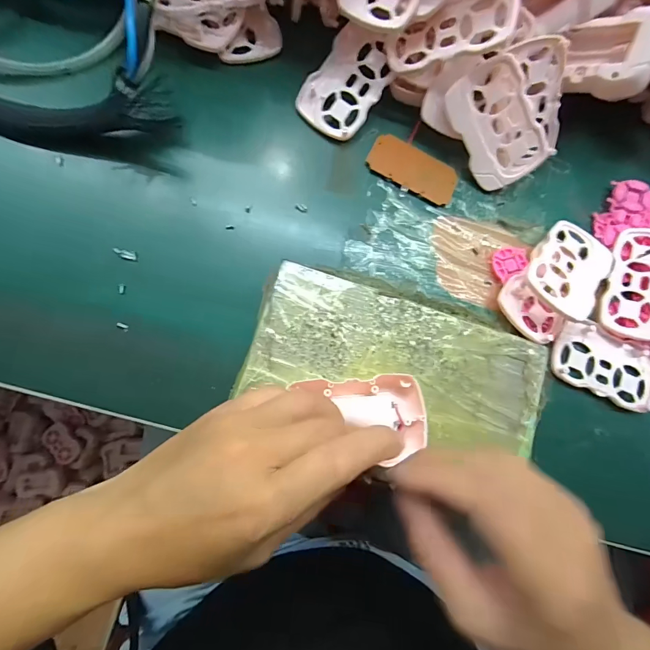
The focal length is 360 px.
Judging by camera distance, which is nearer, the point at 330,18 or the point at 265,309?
the point at 265,309

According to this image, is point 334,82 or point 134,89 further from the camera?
point 334,82

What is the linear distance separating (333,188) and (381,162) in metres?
0.045

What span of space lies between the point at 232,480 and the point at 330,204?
21.5 cm

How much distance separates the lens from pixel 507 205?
30.8cm

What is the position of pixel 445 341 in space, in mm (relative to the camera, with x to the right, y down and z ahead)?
(85, 12, 256)

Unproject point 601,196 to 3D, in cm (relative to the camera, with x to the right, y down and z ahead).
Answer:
(24.4, -11.3, 32.0)

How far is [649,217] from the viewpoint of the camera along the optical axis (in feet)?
1.014

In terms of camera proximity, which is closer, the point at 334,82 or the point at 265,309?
the point at 265,309

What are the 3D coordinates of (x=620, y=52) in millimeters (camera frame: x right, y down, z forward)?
(214, -197, 263)

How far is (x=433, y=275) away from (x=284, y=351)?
0.443ft

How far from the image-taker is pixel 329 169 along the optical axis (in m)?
0.292

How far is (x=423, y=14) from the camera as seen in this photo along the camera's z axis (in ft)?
0.836

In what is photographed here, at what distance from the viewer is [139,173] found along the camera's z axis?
0.888 feet

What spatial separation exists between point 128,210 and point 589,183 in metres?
0.387

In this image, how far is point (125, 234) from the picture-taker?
27.0cm

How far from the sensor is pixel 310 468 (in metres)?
0.150

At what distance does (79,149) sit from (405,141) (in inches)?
9.84

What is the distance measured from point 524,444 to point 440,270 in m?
0.139

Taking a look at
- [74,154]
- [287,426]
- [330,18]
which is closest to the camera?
[287,426]

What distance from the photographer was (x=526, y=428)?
253 millimetres

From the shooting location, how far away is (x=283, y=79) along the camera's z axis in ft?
0.986

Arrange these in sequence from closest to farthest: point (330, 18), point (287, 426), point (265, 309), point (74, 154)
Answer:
point (287, 426)
point (265, 309)
point (74, 154)
point (330, 18)
